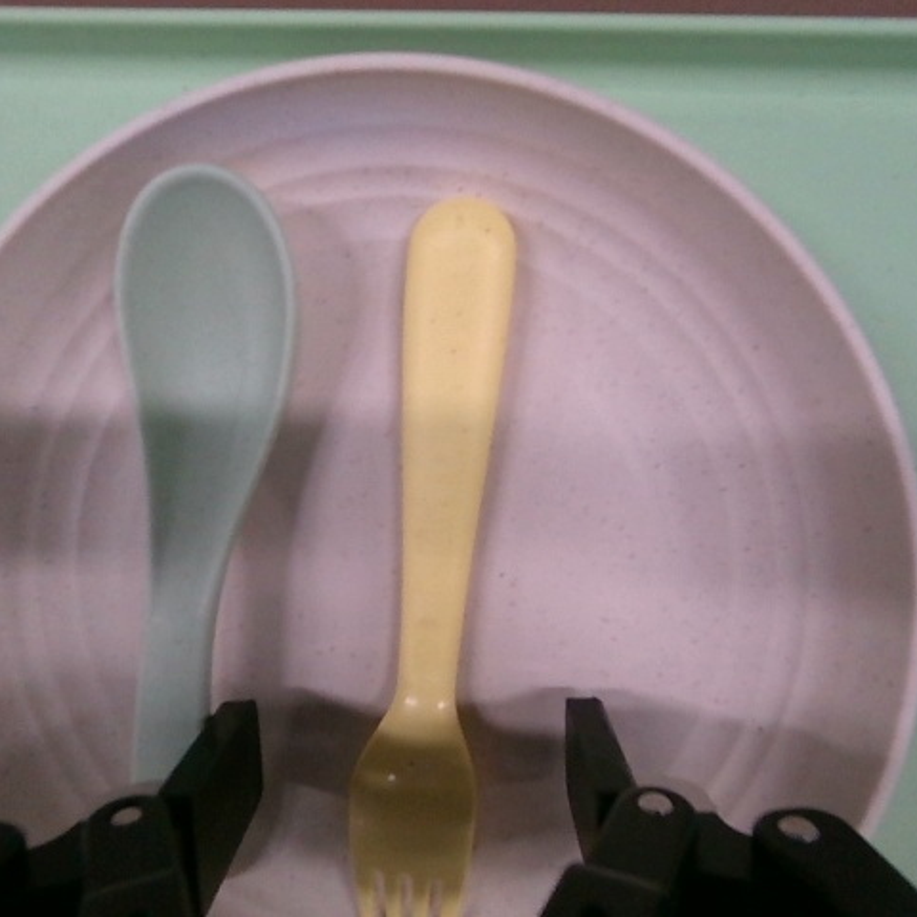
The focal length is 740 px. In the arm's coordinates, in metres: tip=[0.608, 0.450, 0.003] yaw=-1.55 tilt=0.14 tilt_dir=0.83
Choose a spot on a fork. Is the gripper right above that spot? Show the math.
Fork: at (411, 784)
Where the gripper would land: (412, 730)
Error right in the picture ≈ 0.003 m
Error up in the picture ≈ -0.004 m
Picture right, in the arm's axes = (cos(yaw), sin(yaw)) = (cos(-1.55), sin(-1.55)) = (0.021, -1.000)
Picture up, in the arm's axes = (-sin(yaw), cos(yaw)) = (1.000, 0.021)
Move = error right × picture right + error up × picture up = 0.003 × (0.021, -1.000) + (-0.004) × (1.000, 0.021) = (-0.004, -0.003) m
Goal = tip + move = (0.608, 0.450) + (-0.004, -0.003) = (0.604, 0.447) m
Length of the move = √((-0.004)² + (-0.003)²) = 0.005 m
Lined up (within 0.02 m)? 0.005 < 0.02, so yes
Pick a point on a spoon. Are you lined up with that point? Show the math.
Spoon: at (203, 266)
Where the gripper would land: (412, 730)
Error right in the picture ≈ -0.035 m
Error up in the picture ≈ 0.099 m
Picture right, in the arm's axes = (cos(yaw), sin(yaw)) = (cos(-1.55), sin(-1.55)) = (0.021, -1.000)
Picture up, in the arm's axes = (-sin(yaw), cos(yaw)) = (1.000, 0.021)
Move = error right × picture right + error up × picture up = -0.035 × (0.021, -1.000) + 0.099 × (1.000, 0.021) = (0.098, 0.037) m
Goal = tip + move = (0.608, 0.450) + (0.098, 0.037) = (0.706, 0.487) m
Length of the move = √(0.098² + 0.037²) = 0.105 m
Lined up (within 0.02 m)? 0.105 ≥ 0.02, so no
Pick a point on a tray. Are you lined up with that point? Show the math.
Tray: at (904, 142)
Where the gripper would land: (412, 730)
Error right in the picture ≈ 0.105 m
Error up in the picture ≈ 0.124 m
Picture right, in the arm's axes = (cos(yaw), sin(yaw)) = (cos(-1.55), sin(-1.55)) = (0.021, -1.000)
Picture up, in the arm's axes = (-sin(yaw), cos(yaw)) = (1.000, 0.021)
Move = error right × picture right + error up × picture up = 0.105 × (0.021, -1.000) + 0.124 × (1.000, 0.021) = (0.126, -0.102) m
Goal = tip + move = (0.608, 0.450) + (0.126, -0.102) = (0.734, 0.348) m
Length of the move = √(0.126² + (-0.102)²) = 0.162 m
Lined up (within 0.02 m)? 0.162 ≥ 0.02, so no
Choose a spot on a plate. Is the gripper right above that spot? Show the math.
Plate: at (705, 549)
Where the gripper would land: (412, 730)
Error right in the picture ≈ 0.063 m
Error up in the picture ≈ 0.041 m
Picture right, in the arm's axes = (cos(yaw), sin(yaw)) = (cos(-1.55), sin(-1.55)) = (0.021, -1.000)
Picture up, in the arm's axes = (-sin(yaw), cos(yaw)) = (1.000, 0.021)
Move = error right × picture right + error up × picture up = 0.063 × (0.021, -1.000) + 0.041 × (1.000, 0.021) = (0.042, -0.062) m
Goal = tip + move = (0.608, 0.450) + (0.042, -0.062) = (0.650, 0.388) m
Length of the move = √(0.042² + (-0.062)²) = 0.075 m
Lined up (within 0.02 m)? 0.075 ≥ 0.02, so no
